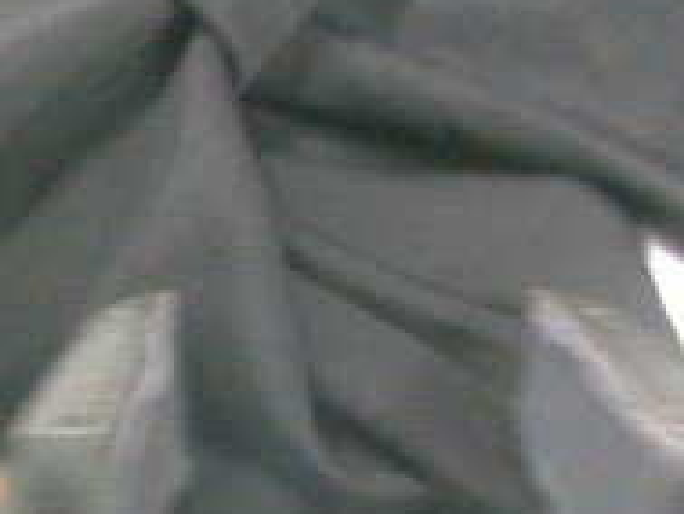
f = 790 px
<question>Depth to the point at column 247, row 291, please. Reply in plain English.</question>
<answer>Looks like 120 mm.</answer>
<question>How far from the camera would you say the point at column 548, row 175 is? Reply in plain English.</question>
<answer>It's roughly 167 mm from the lens.</answer>
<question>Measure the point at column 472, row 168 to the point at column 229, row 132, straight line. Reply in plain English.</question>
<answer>Around 52 mm, point to point.</answer>
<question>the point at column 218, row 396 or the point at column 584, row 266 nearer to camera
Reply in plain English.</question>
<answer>The point at column 218, row 396 is closer to the camera.</answer>
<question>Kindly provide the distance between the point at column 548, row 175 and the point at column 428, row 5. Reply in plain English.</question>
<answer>Estimated: 48 mm.</answer>
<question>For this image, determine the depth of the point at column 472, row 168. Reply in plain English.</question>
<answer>167 mm, roughly.</answer>
